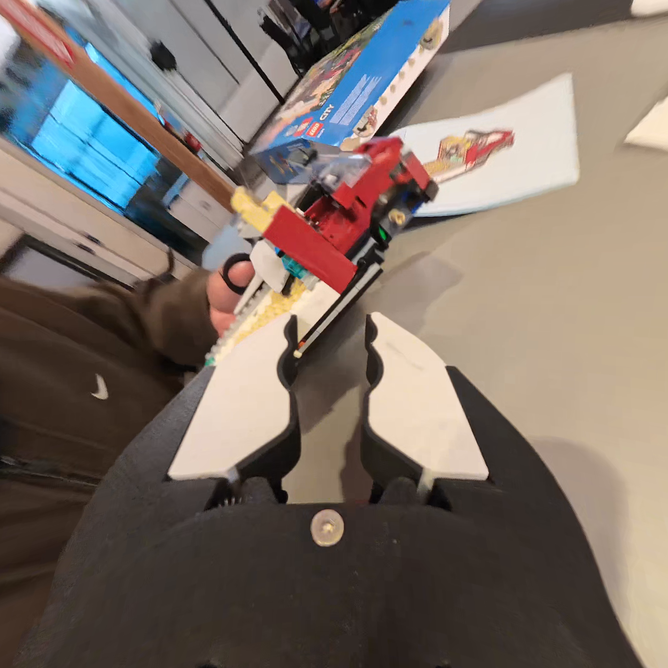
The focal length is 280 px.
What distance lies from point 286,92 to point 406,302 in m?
5.852

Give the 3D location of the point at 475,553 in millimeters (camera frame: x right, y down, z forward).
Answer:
(24, 37, 47)

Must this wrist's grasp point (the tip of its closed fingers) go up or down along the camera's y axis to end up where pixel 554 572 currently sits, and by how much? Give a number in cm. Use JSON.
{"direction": "down", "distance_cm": 4.9}

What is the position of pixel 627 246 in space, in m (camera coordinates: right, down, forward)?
(0.160, -0.047, 0.153)

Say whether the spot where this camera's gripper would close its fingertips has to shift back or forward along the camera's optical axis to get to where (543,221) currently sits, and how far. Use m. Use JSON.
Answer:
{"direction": "forward", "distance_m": 0.046}

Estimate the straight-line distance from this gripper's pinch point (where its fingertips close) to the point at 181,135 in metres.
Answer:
3.090

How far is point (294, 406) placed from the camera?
79 mm

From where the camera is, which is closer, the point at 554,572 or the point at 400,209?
the point at 554,572

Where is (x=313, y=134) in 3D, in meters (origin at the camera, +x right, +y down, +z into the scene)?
(-0.027, -0.259, 0.364)

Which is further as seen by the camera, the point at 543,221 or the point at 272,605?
the point at 543,221

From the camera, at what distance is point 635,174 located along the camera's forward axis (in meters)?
0.167

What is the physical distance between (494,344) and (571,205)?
106 millimetres

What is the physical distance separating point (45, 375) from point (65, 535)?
0.452 ft

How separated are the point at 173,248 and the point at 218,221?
99.6 centimetres

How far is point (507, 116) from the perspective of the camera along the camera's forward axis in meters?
0.253

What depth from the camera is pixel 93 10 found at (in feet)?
13.016

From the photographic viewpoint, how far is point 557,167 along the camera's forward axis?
200 millimetres

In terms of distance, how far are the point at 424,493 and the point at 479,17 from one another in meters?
0.585

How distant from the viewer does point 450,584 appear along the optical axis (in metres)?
0.043

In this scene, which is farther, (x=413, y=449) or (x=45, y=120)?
(x=45, y=120)

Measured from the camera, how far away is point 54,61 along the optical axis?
192.0 cm

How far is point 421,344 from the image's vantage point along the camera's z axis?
0.342 ft

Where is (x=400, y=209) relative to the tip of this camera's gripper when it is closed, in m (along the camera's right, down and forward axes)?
(0.036, -0.056, 0.000)

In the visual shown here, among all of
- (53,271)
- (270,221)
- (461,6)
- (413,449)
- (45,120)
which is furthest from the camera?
(45,120)

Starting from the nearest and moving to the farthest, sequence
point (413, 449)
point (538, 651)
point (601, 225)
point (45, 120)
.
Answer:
point (538, 651), point (413, 449), point (601, 225), point (45, 120)

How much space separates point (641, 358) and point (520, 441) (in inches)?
4.49

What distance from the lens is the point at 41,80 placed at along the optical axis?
335.1 centimetres
